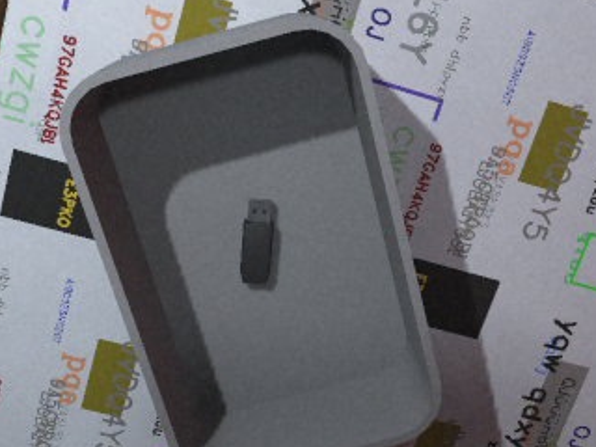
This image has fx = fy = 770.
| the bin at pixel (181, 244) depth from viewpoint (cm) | 41.5 |
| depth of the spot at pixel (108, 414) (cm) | 44.5 |
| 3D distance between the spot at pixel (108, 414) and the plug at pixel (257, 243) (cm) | 13.8 |
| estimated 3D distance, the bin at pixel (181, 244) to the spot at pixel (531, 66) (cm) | 20.7 |
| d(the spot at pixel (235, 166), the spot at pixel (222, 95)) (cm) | 3.8 |
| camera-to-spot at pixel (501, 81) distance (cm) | 40.3 |
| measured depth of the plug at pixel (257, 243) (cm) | 40.9 |
